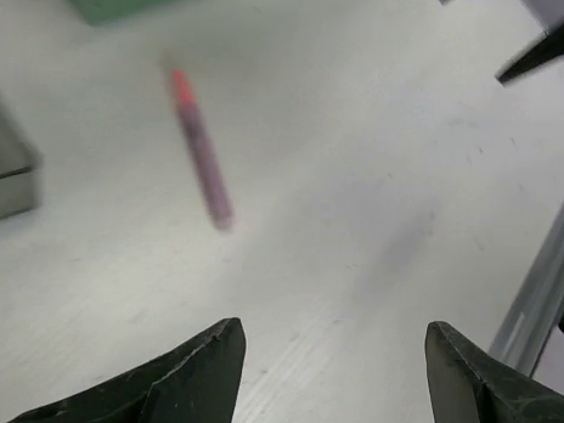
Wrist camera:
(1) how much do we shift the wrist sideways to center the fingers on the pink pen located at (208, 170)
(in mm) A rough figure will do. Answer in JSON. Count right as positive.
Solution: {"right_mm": -86}
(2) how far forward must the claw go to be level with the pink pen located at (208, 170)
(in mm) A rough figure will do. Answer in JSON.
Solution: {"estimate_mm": 163}
